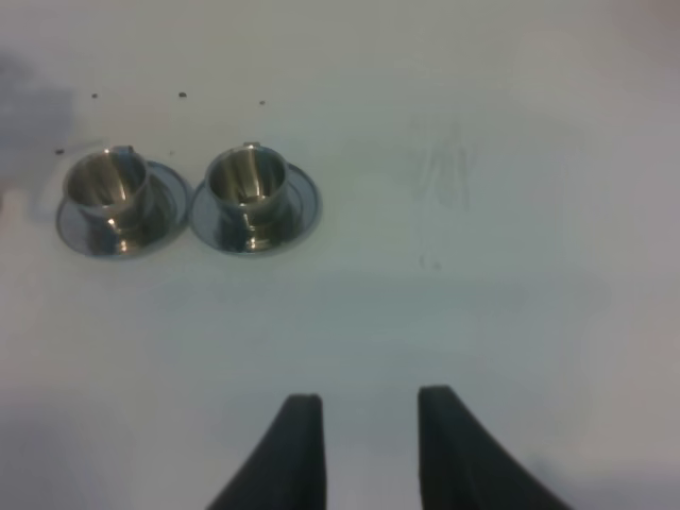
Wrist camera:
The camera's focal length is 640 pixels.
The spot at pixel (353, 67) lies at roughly 54.9 cm from the camera.
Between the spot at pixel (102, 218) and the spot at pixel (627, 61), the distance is 42.7 cm.
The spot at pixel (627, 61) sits 52.9 cm from the camera.
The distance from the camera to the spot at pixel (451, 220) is 43.3 cm.
